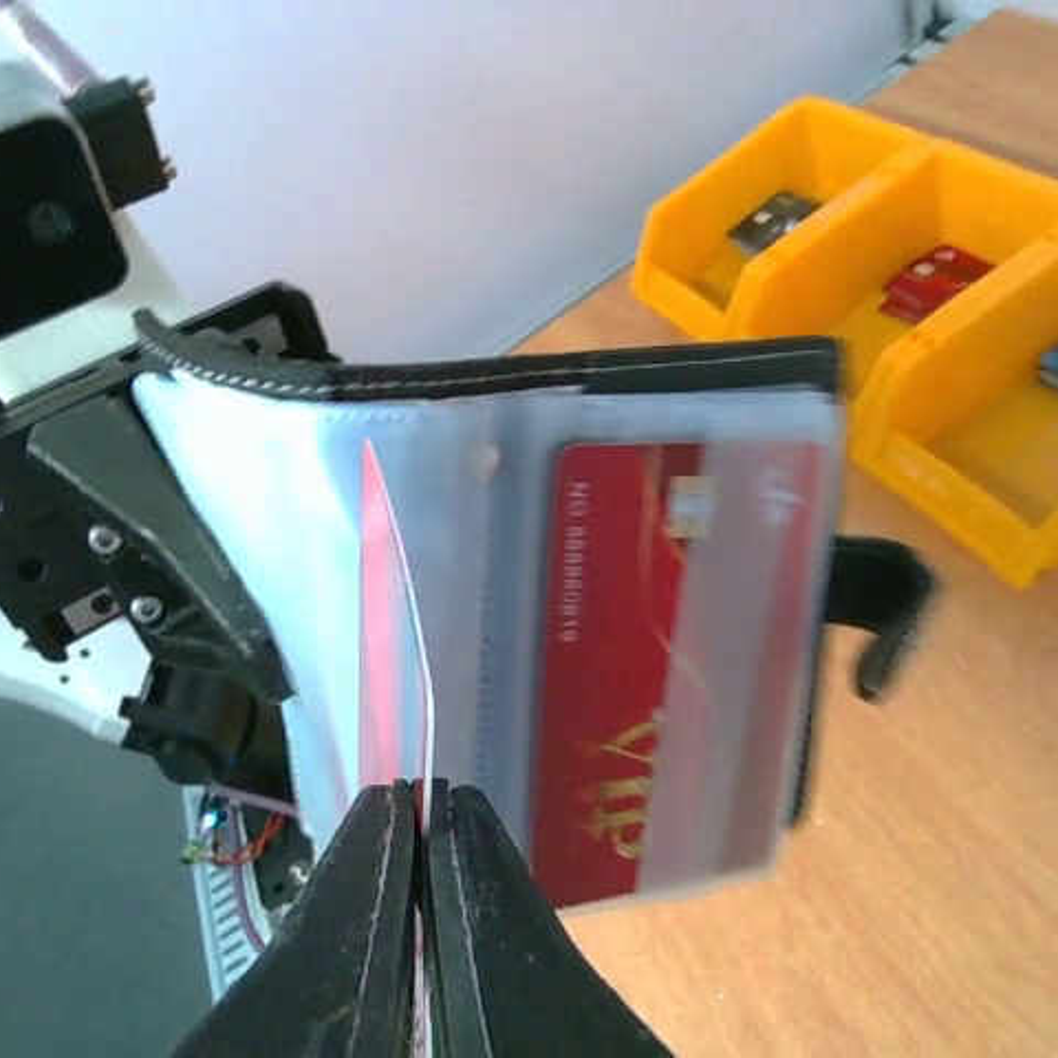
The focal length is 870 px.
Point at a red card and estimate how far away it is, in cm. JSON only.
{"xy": [627, 508], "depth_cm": 12.7}
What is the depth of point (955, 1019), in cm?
36.8
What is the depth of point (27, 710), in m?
0.811
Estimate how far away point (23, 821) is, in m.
0.728
